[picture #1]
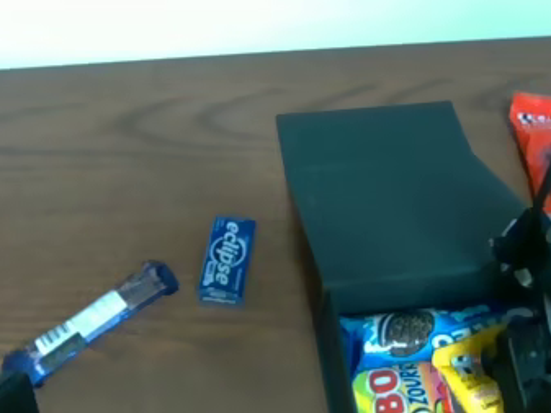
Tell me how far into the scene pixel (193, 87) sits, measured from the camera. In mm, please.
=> The camera depth at pixel (193, 87) is 602 mm.
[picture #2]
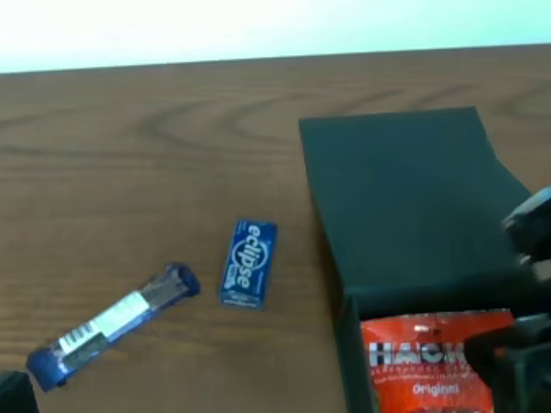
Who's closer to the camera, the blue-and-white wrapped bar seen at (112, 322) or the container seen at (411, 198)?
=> Of the container seen at (411, 198) and the blue-and-white wrapped bar seen at (112, 322), the one nearer the lens is the blue-and-white wrapped bar.
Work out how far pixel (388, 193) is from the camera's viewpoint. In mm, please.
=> Pixel (388, 193) appears at a camera distance of 502 mm.
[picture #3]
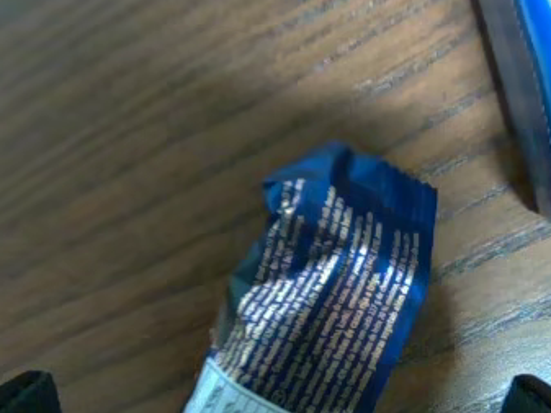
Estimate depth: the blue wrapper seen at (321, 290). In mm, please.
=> Seen from the camera, the blue wrapper seen at (321, 290) lies at a depth of 92 mm.
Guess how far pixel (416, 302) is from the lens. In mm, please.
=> Relative to the camera, pixel (416, 302) sits at a depth of 95 mm.
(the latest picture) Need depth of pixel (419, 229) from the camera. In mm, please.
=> The estimated depth of pixel (419, 229) from the camera is 101 mm.
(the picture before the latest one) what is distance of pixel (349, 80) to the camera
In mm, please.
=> Pixel (349, 80) lies at roughly 618 mm from the camera.
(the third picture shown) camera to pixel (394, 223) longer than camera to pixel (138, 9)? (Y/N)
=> N
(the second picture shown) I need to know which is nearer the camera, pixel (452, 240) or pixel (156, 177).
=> Of pixel (452, 240) and pixel (156, 177), nearest the camera position is pixel (452, 240).
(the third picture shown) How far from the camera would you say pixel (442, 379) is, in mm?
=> Along the camera's viewing axis, pixel (442, 379) is 112 mm out.
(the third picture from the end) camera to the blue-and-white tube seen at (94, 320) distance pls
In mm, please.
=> The blue-and-white tube seen at (94, 320) has a depth from the camera of 421 mm.
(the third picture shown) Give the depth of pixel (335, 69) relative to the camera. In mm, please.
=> Pixel (335, 69) has a depth from the camera of 117 mm.
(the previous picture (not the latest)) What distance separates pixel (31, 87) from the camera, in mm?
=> Pixel (31, 87) has a depth from the camera of 606 mm.
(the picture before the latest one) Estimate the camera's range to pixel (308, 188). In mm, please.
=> Pixel (308, 188) is at a depth of 532 mm.
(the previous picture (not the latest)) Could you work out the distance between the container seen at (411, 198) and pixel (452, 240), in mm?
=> The distance separating the container seen at (411, 198) and pixel (452, 240) is roughly 72 mm.
